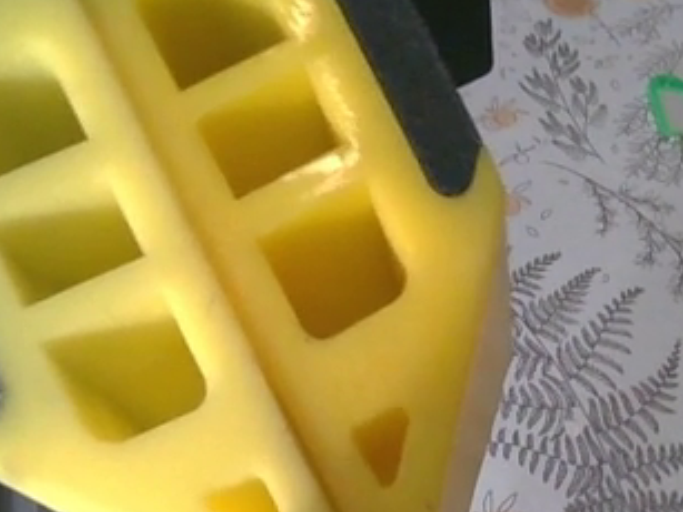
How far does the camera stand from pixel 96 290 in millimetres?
73

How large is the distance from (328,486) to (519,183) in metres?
0.338

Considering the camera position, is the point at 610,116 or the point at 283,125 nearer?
the point at 283,125

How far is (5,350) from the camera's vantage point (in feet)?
0.238

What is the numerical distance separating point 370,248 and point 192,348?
18mm

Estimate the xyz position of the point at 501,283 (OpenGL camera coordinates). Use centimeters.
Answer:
(1.4, -0.3, -7.8)

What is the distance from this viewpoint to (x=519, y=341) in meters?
0.336

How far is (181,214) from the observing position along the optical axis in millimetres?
74

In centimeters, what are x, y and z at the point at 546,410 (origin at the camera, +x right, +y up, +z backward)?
(7.6, -5.7, -31.4)

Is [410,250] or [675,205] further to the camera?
[675,205]

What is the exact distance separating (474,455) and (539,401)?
247 millimetres

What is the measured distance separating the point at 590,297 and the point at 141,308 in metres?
0.299

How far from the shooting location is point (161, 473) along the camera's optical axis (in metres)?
0.070

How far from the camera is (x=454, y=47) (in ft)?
0.450

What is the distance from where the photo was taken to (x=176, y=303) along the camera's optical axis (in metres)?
0.072

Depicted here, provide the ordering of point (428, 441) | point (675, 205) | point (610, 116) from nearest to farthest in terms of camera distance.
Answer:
point (428, 441) → point (675, 205) → point (610, 116)

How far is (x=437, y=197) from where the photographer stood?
0.243 feet

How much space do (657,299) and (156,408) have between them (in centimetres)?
30.1

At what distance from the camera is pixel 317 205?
2.91 inches

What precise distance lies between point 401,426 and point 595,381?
0.267 meters

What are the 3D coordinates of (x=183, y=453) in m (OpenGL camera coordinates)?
(-0.012, -0.016, -0.070)

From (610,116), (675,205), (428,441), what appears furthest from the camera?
(610,116)

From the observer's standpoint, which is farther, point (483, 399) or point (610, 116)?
point (610, 116)
